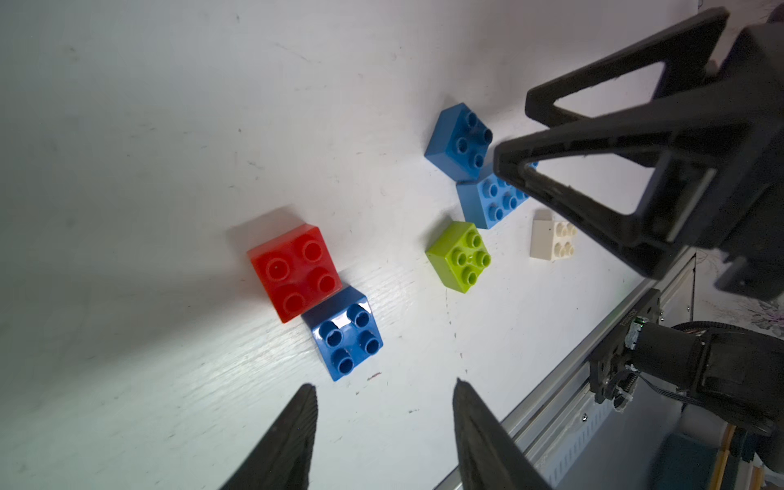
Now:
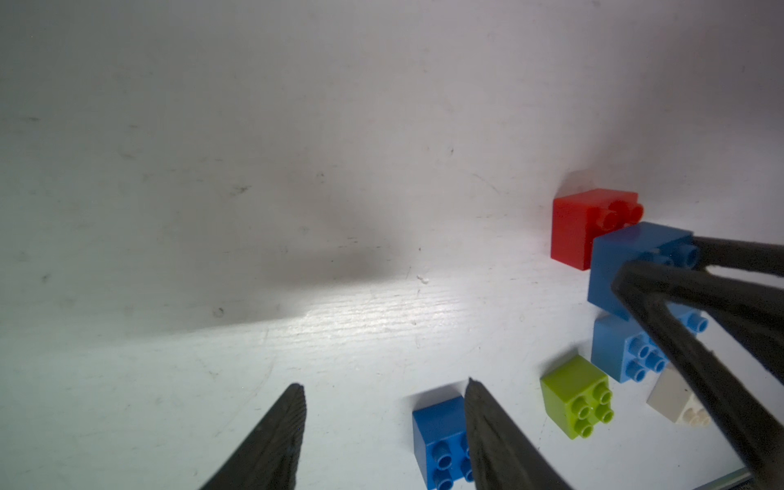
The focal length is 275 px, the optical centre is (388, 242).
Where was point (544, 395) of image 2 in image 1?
[434, 266]
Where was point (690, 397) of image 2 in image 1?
[555, 233]
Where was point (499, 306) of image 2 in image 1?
[355, 183]
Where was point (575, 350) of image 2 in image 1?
[448, 218]
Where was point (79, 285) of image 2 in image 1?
out of view
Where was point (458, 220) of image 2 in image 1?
[273, 93]
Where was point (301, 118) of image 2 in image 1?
out of view
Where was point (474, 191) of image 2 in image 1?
[279, 60]
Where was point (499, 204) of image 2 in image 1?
[312, 73]
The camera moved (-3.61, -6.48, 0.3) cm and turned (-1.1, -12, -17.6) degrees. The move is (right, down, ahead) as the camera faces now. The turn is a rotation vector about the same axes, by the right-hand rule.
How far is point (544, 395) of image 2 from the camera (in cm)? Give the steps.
Same point in image 1: (434, 266)
Lens distortion: small, but non-square pixels can throw off triangulation
Depth by eye ≈ 17.5 cm
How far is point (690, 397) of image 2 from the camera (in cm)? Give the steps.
Same point in image 1: (555, 233)
Lens distortion: small, but non-square pixels can throw off triangulation
Depth by eye ≈ 19.3 cm
